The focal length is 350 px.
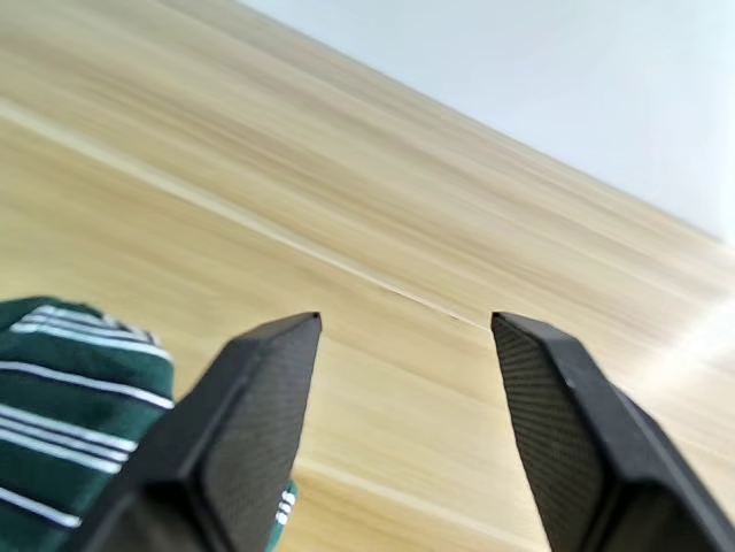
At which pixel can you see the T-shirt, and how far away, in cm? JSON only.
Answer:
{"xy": [68, 381], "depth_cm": 15.1}

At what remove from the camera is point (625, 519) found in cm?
5.4

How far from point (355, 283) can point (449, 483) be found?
0.481 feet

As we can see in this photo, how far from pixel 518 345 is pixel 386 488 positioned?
12.8 centimetres

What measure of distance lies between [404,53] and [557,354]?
52.9cm

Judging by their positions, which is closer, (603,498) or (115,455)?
(603,498)

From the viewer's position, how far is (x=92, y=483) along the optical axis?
5.18 inches

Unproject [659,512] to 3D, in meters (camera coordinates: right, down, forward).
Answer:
(0.040, 0.031, 0.049)

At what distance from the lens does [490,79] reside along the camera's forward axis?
0.47 m

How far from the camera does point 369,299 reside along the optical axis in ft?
0.85

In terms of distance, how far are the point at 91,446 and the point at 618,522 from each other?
0.18 m

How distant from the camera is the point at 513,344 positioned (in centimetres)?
8.5

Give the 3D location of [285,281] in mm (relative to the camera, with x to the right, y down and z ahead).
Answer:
(-64, -11, 243)

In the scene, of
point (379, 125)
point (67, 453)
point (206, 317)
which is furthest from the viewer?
point (379, 125)

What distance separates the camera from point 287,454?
0.08 m

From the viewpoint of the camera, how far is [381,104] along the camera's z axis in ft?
1.52

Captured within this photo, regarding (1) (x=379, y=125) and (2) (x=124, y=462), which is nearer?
(2) (x=124, y=462)

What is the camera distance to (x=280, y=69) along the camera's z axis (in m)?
0.44
